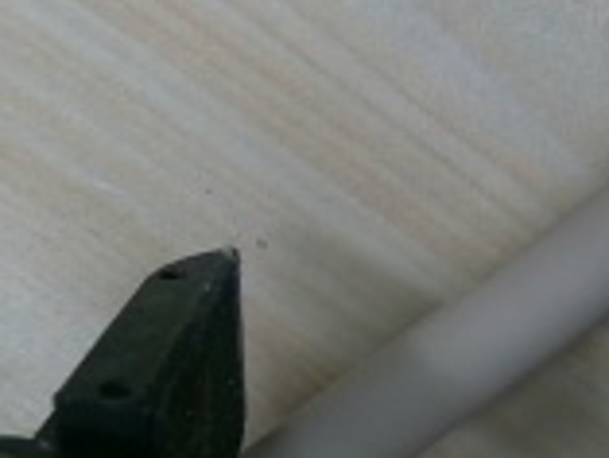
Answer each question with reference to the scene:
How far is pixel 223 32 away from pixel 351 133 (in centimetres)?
2.3

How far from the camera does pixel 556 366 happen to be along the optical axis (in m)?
0.116

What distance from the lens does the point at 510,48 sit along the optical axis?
0.387 ft

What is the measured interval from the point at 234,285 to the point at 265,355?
0.094 ft

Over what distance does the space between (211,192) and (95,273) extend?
0.065 feet

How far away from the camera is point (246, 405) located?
4.60 inches

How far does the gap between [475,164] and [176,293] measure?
0.052 metres

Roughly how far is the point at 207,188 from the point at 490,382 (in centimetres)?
4.8

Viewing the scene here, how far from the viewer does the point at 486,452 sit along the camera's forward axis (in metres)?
0.116

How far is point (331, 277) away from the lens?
0.390 feet

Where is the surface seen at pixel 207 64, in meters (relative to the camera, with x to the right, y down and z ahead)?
(-0.013, -0.023, 0.121)

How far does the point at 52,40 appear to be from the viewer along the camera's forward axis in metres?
0.123

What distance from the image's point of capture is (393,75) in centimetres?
11.9

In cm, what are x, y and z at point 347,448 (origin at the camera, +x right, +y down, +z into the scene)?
(0.6, 3.0, 11.3)

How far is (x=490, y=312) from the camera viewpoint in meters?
0.113

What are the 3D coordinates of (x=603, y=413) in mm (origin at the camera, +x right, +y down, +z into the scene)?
(42, 26, 115)

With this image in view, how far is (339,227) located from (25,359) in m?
0.048

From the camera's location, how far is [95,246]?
0.399 feet
